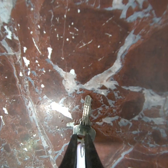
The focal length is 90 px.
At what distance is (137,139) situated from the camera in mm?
102

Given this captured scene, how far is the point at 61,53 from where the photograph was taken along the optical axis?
9.3 centimetres

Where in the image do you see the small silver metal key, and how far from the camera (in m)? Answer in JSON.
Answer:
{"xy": [86, 110], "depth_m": 0.101}

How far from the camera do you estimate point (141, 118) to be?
0.317 ft

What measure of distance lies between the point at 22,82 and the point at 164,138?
159 millimetres

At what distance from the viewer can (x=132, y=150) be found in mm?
105

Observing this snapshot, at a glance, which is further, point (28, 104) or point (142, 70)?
point (28, 104)

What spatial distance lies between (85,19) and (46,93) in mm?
79

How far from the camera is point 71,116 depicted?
4.15 inches

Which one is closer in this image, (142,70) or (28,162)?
(142,70)

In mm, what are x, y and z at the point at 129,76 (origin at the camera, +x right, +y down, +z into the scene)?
(42, -7, 90)

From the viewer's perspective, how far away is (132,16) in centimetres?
8.0

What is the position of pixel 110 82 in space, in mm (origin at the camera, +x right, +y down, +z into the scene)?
(25, -2, 93)

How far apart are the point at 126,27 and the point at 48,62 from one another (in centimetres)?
7.8

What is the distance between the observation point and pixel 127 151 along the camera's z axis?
0.347 feet

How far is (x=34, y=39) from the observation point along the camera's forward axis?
9.3cm

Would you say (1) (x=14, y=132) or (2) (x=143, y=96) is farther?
(1) (x=14, y=132)

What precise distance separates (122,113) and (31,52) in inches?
4.34
